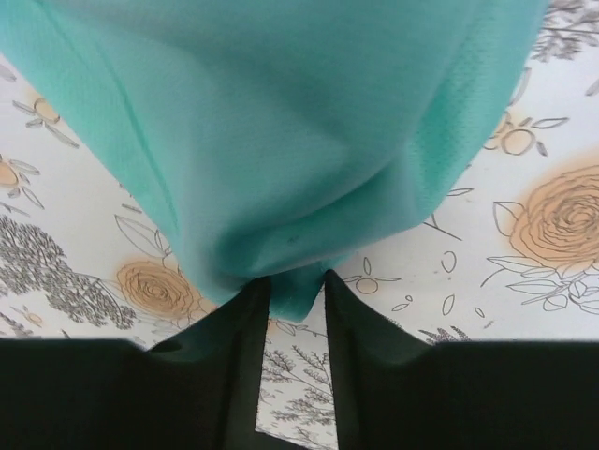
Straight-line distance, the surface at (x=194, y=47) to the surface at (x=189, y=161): 3.8 centimetres.
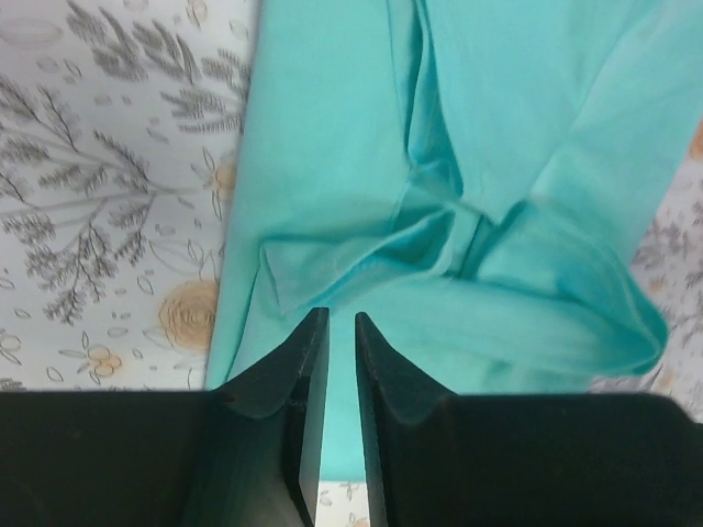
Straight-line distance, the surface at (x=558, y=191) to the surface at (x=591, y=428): 23.2 centimetres.
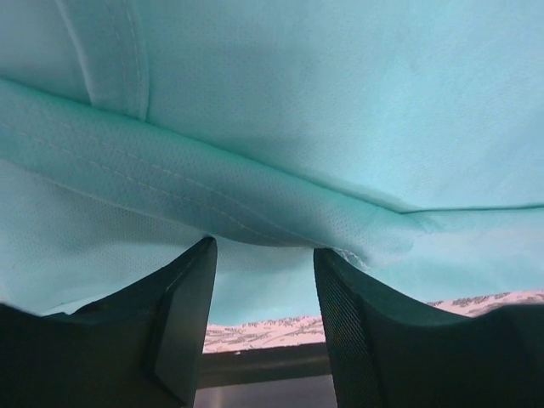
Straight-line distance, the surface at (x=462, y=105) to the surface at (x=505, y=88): 1.4 centimetres.
